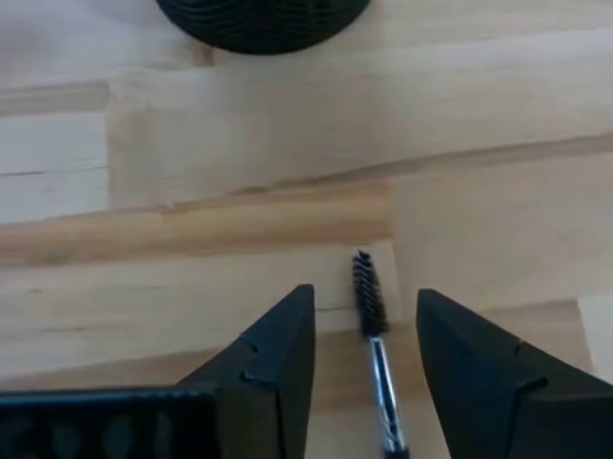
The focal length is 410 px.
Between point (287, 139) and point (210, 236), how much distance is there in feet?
0.12

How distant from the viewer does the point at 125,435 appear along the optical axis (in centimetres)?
3.7

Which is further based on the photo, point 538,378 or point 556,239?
point 556,239

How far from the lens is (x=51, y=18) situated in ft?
0.44

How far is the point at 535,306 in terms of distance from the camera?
0.11m

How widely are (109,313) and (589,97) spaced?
156mm

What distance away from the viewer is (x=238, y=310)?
115mm

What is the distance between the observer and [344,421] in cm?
10.9

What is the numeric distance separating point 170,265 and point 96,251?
0.02 metres

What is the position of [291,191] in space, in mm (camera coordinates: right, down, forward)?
(-4, -11, 121)

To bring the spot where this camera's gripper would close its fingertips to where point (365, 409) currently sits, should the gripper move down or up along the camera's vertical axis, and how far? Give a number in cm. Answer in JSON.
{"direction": "down", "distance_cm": 2.9}

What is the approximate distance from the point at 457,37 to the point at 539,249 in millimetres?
70

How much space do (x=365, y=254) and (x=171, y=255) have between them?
5.4 cm

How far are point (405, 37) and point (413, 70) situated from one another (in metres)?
0.01

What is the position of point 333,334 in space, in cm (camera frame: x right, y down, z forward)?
(0.8, 2.9, 11.3)

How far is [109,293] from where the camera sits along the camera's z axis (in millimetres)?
118

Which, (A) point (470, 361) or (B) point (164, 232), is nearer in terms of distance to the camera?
(A) point (470, 361)

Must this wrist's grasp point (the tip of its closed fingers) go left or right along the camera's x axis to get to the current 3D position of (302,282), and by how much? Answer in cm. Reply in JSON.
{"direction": "left", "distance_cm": 1.9}

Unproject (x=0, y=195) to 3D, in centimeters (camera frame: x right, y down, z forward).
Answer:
(-8.8, -1.0, 12.4)

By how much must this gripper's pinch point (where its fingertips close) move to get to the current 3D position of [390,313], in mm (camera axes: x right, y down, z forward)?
(6, 3, 5)

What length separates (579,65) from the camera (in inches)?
4.87

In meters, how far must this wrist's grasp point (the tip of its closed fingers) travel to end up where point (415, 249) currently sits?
0.02

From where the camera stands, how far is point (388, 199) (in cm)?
11.9

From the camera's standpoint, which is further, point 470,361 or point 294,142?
point 294,142

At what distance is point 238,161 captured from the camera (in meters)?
0.12
